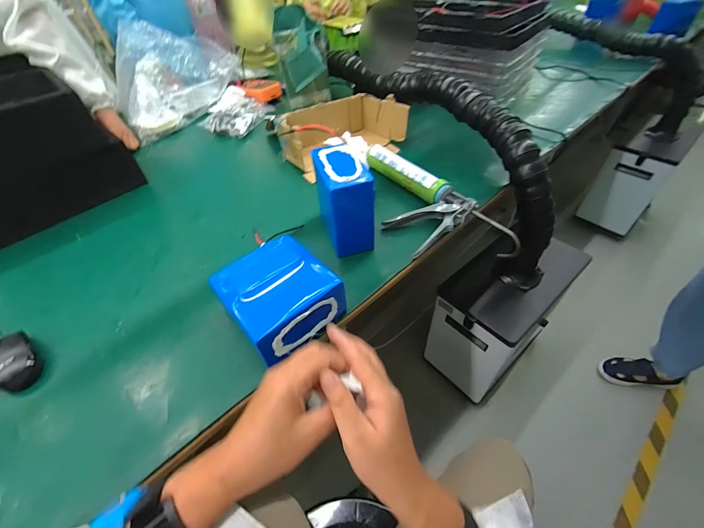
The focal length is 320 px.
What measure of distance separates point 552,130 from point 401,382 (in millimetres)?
978

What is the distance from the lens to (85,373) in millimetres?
459

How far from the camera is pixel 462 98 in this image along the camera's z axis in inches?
29.43

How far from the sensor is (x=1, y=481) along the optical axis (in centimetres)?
37.4

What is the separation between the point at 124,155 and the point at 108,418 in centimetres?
61.5

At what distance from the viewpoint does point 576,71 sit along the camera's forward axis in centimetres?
115.0

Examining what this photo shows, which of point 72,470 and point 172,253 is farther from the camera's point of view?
point 172,253

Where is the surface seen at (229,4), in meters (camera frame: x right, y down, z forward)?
(-0.542, -1.151, 1.409)

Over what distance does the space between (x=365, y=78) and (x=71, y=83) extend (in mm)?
779

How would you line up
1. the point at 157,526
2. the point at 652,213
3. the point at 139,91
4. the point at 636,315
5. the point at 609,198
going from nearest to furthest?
the point at 157,526 < the point at 139,91 < the point at 636,315 < the point at 609,198 < the point at 652,213

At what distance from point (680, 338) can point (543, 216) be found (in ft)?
2.680

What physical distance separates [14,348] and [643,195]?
81.26 inches

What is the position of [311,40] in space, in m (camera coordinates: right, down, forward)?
(-0.106, -0.587, 0.834)

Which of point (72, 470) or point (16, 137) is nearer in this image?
point (72, 470)

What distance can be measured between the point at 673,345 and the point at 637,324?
148 millimetres

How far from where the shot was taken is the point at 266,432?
0.248 metres

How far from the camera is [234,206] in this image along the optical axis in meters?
0.755

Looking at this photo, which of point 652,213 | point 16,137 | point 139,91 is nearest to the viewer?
point 16,137

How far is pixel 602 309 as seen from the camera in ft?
4.569

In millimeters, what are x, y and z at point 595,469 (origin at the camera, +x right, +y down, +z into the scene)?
(738, 623, 963)

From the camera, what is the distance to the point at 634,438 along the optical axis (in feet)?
3.353

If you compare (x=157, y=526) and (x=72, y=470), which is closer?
(x=157, y=526)

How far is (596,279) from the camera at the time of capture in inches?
60.36
